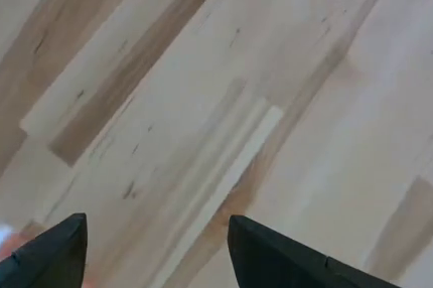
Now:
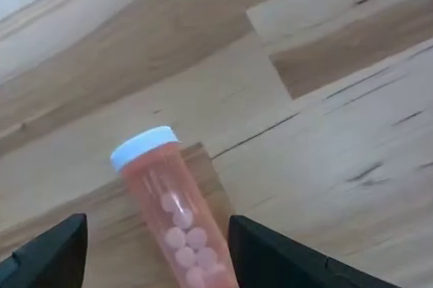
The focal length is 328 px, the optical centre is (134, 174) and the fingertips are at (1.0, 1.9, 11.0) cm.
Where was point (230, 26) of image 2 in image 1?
[11, 140]
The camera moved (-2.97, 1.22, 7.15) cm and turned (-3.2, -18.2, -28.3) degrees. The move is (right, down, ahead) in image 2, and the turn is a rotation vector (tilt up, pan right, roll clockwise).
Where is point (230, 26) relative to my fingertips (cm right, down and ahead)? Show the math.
In image 1: (11, 140)
Lens distortion: small
With the camera's turn undone = (11, 140) rotated by (3.2, 18.2, 28.3) degrees = (149, 97)
Shift in x = 149 - 230 = -81 px
Pixels from centre = 149 - 134 = 15 px
Depth = (focal length * move right - pixels from centre * move ahead) / shift = (328 * (-2.97) - 15 * 7.15) / (-81) = (-974.16 - 107.25) / (-81) = -1081.41 / (-81) = 13.4 cm
Right of the camera = (x - centre x) * depth / focal length = (230 - 134) * 13.4 / 328 = 3.9 cm
Down from the camera = (y - centre y) * depth / focal length = (26 - 174) * 13.4 / 328 = -6.0 cm
Offset = (right, down, depth) - fingertips = (3.9, -6.0, 13.4) - (1.0, 1.9, 11.0) = (2.9, -7.9, 2.4) cm
Between the fingers? no
